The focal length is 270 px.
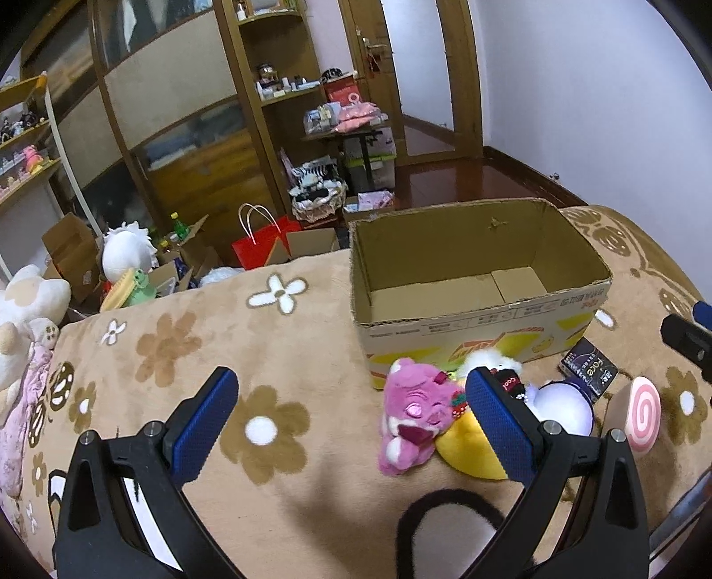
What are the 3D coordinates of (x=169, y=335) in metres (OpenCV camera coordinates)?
(-0.305, 0.073, 0.380)

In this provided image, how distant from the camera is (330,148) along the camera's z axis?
1.344m

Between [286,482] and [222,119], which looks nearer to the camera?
[286,482]

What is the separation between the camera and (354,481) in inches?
7.87

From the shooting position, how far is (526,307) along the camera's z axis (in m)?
0.175

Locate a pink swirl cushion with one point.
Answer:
(641, 414)

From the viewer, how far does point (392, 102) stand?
4.892ft

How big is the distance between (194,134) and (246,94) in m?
0.360

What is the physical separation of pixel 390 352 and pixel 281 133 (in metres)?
1.383

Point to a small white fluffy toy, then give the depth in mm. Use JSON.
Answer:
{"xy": [489, 358], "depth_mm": 202}

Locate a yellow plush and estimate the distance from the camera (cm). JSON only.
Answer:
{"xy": [467, 450], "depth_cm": 15.5}

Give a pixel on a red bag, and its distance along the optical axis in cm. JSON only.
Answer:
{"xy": [258, 250], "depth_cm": 83.1}

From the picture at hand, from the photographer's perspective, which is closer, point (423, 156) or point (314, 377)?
point (314, 377)

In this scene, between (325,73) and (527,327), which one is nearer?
(527,327)

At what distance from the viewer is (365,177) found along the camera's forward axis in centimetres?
139.5

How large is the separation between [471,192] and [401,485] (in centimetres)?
161.0

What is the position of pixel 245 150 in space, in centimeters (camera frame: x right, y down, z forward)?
(-50.7, -66.6, 111.0)

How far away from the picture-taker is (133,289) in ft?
2.029

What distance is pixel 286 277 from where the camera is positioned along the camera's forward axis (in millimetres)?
426

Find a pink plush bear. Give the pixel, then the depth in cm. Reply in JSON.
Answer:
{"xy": [414, 414], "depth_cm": 14.5}

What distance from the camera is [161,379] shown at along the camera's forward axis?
31.4cm

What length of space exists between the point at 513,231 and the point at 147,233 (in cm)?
107.6

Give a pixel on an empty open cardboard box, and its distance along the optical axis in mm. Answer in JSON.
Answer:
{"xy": [480, 284], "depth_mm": 328}
